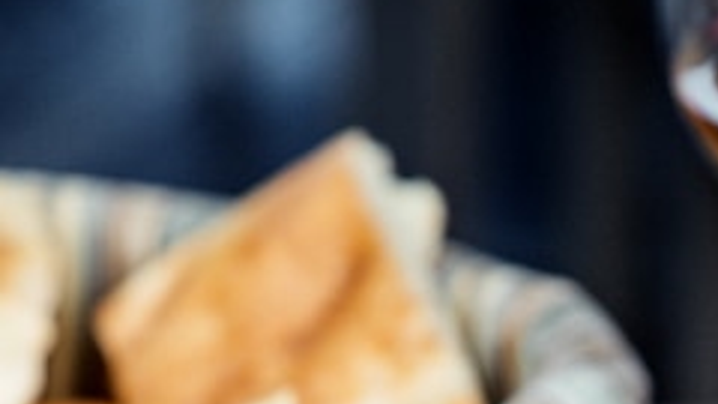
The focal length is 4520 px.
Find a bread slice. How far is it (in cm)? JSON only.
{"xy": [294, 303], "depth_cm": 90.9}
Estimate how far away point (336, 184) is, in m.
0.92
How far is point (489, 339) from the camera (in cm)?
92.4
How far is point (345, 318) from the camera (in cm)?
88.9
